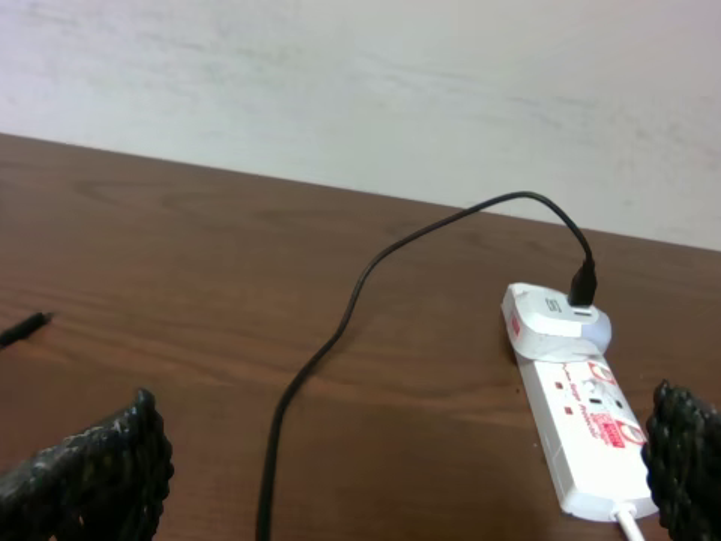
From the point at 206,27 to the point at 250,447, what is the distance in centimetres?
45.3

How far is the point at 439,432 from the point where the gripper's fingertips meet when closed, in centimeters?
22.6

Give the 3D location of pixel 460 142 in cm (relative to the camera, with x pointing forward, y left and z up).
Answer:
(57.3, -12.0, 15.3)

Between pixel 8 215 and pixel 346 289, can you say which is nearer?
pixel 346 289

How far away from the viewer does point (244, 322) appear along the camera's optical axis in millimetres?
378

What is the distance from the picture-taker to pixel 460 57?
52.7 cm

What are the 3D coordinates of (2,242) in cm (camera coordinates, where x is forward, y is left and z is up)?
(43.4, 30.2, 2.4)

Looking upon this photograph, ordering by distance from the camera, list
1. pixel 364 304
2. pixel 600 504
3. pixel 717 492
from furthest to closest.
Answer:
pixel 364 304 > pixel 600 504 > pixel 717 492

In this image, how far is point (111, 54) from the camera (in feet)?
1.841

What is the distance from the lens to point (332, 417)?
0.308 meters

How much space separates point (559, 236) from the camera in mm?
568

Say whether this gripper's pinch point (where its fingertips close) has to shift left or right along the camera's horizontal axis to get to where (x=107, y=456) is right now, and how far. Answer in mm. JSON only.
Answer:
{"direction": "left", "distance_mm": 48}

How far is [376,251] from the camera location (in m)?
0.489

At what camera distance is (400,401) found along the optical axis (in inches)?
12.77

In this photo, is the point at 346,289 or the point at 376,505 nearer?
the point at 376,505

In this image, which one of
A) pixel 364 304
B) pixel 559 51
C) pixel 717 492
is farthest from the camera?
pixel 559 51

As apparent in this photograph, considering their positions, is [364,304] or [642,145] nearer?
[364,304]

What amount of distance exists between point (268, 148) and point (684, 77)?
1.592ft

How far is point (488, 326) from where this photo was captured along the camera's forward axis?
0.403 meters

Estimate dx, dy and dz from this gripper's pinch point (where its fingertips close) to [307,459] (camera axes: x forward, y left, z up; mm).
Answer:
(187, 37, -73)

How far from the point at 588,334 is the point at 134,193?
0.470 m

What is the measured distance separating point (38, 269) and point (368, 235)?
290 mm

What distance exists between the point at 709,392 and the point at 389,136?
1.350 feet

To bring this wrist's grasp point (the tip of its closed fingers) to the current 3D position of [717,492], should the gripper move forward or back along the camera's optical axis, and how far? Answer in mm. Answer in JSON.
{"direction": "back", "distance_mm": 27}

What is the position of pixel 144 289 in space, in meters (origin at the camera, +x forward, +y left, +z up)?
(0.399, 0.169, -0.015)

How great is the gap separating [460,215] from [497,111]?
0.127 metres

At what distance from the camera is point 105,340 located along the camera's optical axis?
0.347 metres
